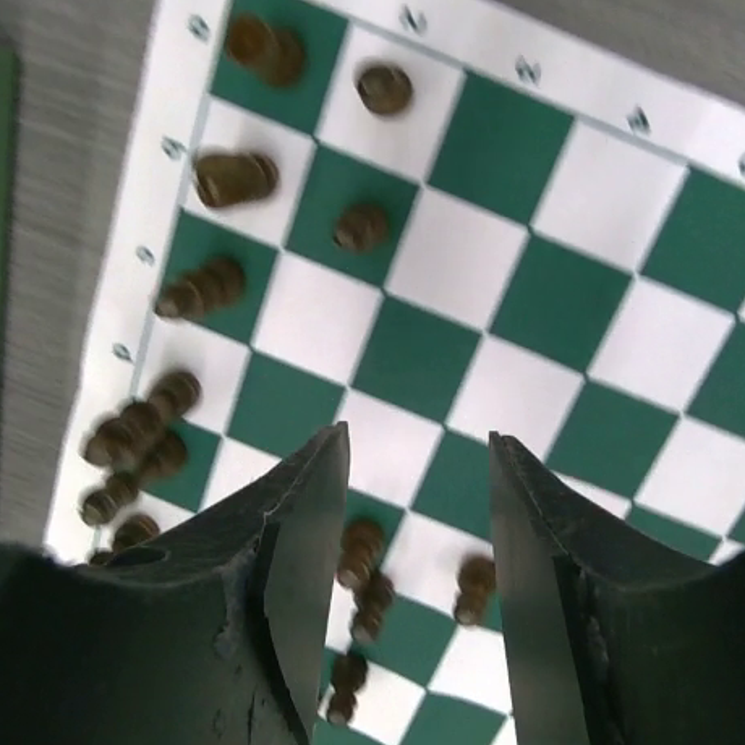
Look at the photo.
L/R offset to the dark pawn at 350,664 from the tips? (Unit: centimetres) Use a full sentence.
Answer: The side-to-side move that centers the gripper on the dark pawn at 350,664 is 2.8 cm left.
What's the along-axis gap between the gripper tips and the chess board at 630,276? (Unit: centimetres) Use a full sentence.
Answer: Along where the gripper points, the separation between its tips and the chess board is 7.3 cm.
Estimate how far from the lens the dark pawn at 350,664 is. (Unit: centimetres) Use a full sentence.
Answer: From where the picture was taken, the dark pawn at 350,664 is about 25.7 cm away.
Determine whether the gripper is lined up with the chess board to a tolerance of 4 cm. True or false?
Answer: false
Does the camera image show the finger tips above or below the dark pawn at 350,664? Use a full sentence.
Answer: In the camera image, the finger tips are above the dark pawn at 350,664.
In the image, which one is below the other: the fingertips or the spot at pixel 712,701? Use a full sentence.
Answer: In the image, the spot at pixel 712,701 is below the fingertips.
